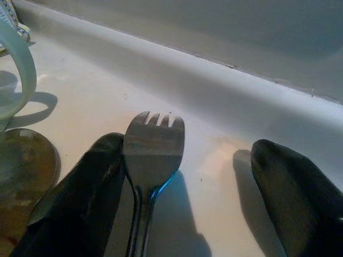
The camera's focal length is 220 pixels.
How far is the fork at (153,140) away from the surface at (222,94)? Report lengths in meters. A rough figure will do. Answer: Around 0.05 m, point to point.
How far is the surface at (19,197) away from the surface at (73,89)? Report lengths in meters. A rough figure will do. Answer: Around 0.09 m, point to point.
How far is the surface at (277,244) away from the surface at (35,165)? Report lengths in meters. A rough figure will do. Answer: Around 0.11 m, point to point.
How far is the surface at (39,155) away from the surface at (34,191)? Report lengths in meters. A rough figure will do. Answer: Around 0.02 m, point to point.
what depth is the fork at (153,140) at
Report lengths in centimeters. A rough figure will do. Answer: Depth: 10 cm.
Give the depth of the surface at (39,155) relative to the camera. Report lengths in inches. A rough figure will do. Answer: Roughly 4 in from the viewpoint.
